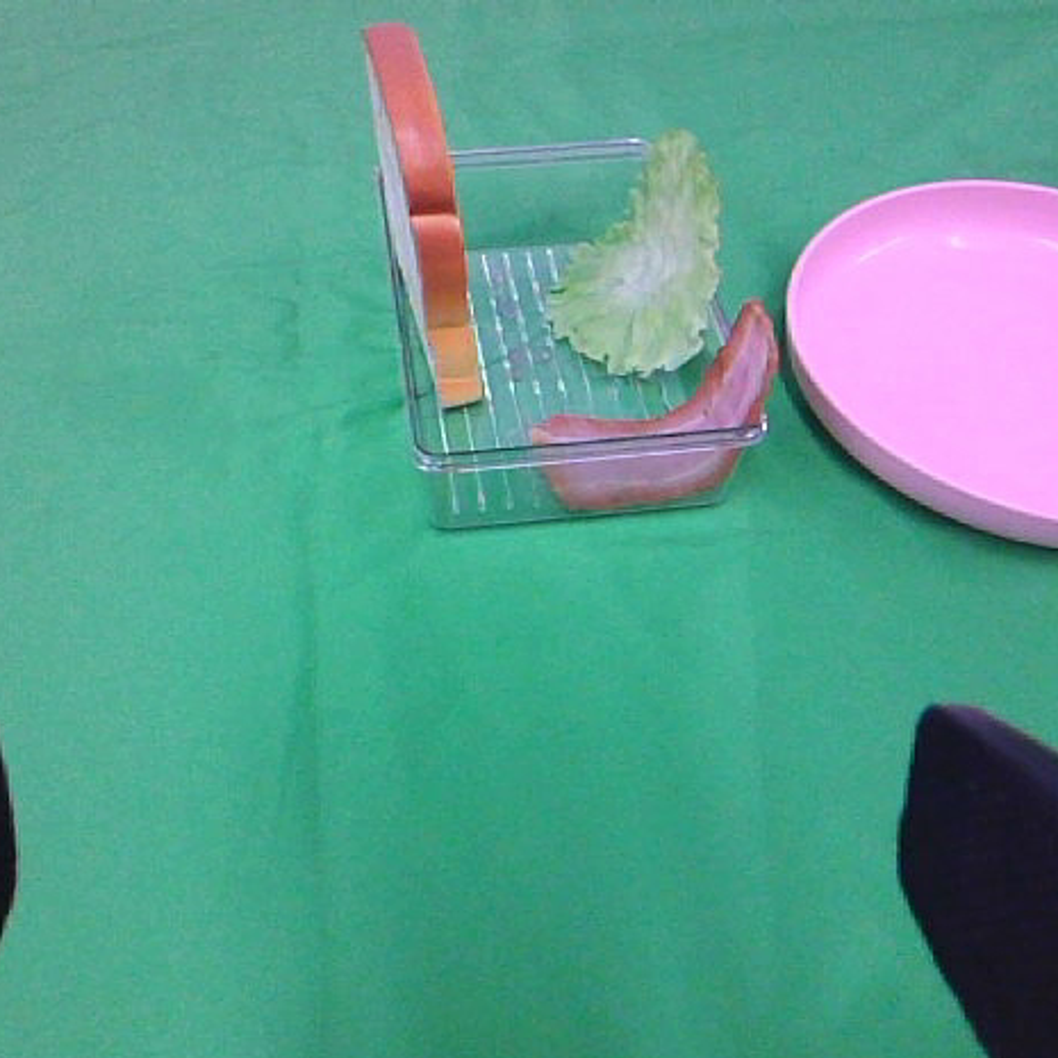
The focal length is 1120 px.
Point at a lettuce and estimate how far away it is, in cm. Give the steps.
Location: (633, 294)
Edge pixels: (596, 358), (718, 183)
Span in the image = √((718 - 596)² + (358 - 183)²) = 213 px
Real span ≈ 9.0 cm
Depth = focal length · real span / span in the image = 1120 · 9.0 / 213 = 47.3 cm
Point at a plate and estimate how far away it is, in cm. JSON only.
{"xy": [988, 331], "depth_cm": 50.8}
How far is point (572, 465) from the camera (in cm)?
42.6
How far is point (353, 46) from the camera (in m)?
0.675
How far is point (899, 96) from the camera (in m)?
0.642
